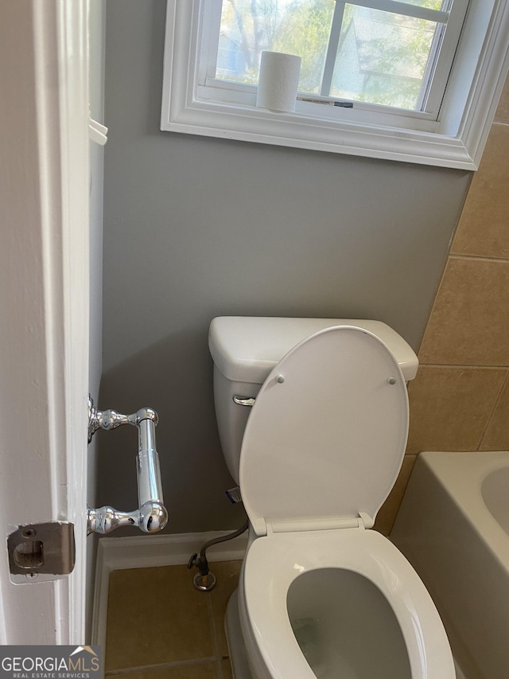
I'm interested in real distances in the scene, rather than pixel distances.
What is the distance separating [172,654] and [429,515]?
0.83 meters

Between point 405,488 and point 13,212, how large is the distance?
1.53 metres

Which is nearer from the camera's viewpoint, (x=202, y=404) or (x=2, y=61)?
(x=2, y=61)

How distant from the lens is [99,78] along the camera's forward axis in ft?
2.62

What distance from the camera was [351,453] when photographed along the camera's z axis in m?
1.12

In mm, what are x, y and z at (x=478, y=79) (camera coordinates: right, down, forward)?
(516, -597, 1093)

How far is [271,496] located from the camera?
1110 mm

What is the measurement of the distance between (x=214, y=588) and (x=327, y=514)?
1.72ft

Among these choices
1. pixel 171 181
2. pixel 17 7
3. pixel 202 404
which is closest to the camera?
pixel 17 7

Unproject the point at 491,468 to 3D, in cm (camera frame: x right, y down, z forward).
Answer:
(74, 40, 148)

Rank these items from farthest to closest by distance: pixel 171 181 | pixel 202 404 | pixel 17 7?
pixel 202 404 > pixel 171 181 > pixel 17 7

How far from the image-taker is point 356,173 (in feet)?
3.63

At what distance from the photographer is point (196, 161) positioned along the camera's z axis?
1021mm

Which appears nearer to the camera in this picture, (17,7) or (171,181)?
(17,7)

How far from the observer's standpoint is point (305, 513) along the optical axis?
1150 mm

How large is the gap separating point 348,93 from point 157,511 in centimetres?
111

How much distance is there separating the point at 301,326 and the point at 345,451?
31 centimetres

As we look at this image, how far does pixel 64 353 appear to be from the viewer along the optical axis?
319 millimetres

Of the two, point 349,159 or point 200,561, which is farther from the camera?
point 200,561

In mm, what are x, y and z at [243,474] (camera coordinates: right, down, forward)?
(-24, 303, 1070)

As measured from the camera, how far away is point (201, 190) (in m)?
1.05

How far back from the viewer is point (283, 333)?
1100mm

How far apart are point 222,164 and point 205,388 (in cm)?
56
